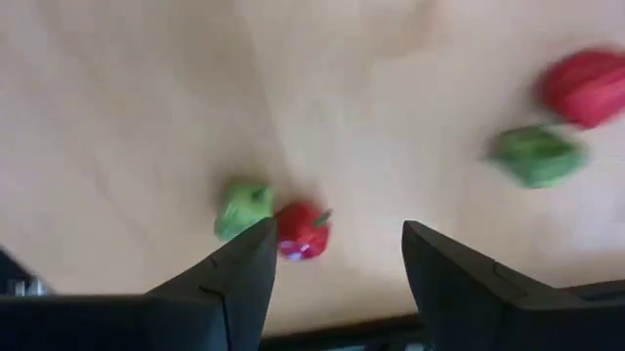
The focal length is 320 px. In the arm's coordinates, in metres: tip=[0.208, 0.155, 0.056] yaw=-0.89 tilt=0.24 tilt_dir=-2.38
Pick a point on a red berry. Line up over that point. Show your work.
Red berry: pixel (304, 229)
Where the gripper would land: (332, 143)
Offset right in the picture ≈ -0.015 m
Offset up in the picture ≈ -0.041 m
Picture right, in the arm's axes = (cos(yaw), sin(yaw)) = (cos(-0.89), sin(-0.89)) = (0.629, -0.777)
Picture up, in the arm's axes = (-sin(yaw), cos(yaw)) = (0.777, 0.629)
Move = offset right * picture right + offset up * picture up = -0.015 * (0.629, -0.777) + (-0.041) * (0.777, 0.629) = (-0.041, -0.014) m
Goal = tip + move = (0.208, 0.155) + (-0.041, -0.014) = (0.167, 0.141) m
Distance to move = sqrt((-0.041)^2 + (-0.014)^2) = 0.043 m
Lined up already (within 0.02 m)? 0.043 >= 0.02, so no
